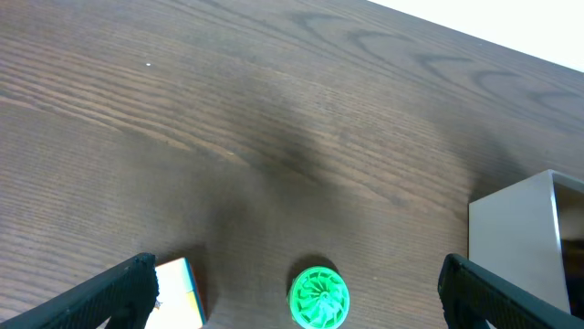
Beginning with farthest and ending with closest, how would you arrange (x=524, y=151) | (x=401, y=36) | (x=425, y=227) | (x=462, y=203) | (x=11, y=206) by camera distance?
(x=401, y=36)
(x=524, y=151)
(x=462, y=203)
(x=425, y=227)
(x=11, y=206)

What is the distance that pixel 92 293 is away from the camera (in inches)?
2.65

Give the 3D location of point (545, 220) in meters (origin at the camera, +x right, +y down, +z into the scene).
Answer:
(0.212, 0.047, 0.248)

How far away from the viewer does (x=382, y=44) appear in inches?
17.67

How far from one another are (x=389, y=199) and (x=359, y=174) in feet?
0.142

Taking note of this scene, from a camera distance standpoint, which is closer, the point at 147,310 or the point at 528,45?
the point at 147,310

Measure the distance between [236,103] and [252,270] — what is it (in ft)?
0.615

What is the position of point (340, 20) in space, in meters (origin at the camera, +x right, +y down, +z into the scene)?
(0.070, -0.221, 0.452)

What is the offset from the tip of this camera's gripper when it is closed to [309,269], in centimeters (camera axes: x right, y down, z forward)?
(1.4, 5.8, 16.7)

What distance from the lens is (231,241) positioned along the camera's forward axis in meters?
0.279

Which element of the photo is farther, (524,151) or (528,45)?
(528,45)

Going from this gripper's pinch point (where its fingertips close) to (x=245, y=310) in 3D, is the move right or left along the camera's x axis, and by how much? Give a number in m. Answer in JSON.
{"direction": "left", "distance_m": 0.042}

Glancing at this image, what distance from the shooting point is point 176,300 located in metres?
0.206

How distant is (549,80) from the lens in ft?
1.633

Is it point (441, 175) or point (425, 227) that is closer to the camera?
point (425, 227)

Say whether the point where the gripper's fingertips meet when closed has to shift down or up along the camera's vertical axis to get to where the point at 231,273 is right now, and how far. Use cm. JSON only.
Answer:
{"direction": "down", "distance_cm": 6.5}

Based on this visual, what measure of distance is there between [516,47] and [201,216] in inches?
23.09

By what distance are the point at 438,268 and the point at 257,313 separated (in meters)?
0.193

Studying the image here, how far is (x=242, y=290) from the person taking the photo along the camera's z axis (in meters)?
0.263

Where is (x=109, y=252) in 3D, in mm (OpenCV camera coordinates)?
(-161, 76, 254)

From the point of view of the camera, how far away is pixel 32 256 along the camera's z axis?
24.1 cm

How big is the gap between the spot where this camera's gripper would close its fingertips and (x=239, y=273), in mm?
192

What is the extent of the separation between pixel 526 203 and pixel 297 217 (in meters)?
0.215

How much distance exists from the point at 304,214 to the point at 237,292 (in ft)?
0.320

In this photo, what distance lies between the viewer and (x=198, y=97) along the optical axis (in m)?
0.341

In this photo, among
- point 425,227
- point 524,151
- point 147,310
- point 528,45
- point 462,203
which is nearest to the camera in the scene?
point 147,310

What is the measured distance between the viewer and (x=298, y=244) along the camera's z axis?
0.957ft
